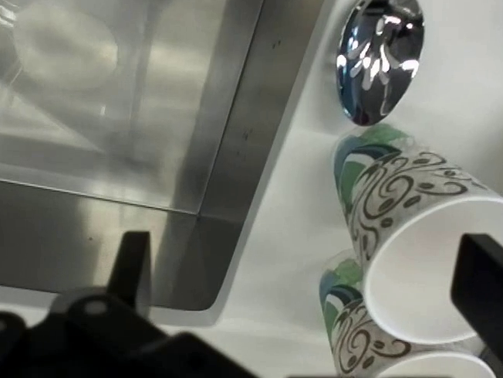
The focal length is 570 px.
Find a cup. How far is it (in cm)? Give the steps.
Position in the image: (416, 202)
Edge pixels: (369, 313), (462, 169)
Span in pixels = √((462 - 369)² + (313 - 169)²) = 171 px
True span ≈ 8.5 cm
Depth = focal length × true span / span in pixels = 570 × 8.5 / 171 = 28.3 cm
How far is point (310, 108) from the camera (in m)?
0.346
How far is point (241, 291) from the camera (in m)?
0.421
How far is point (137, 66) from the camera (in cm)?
50.2
